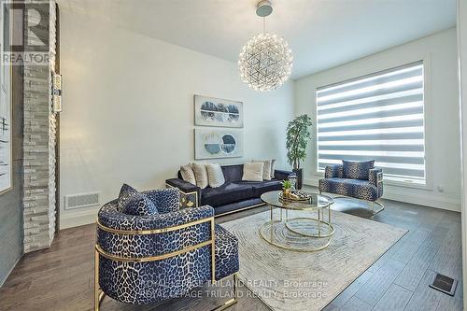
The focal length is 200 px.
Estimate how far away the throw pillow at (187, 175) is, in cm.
341.0
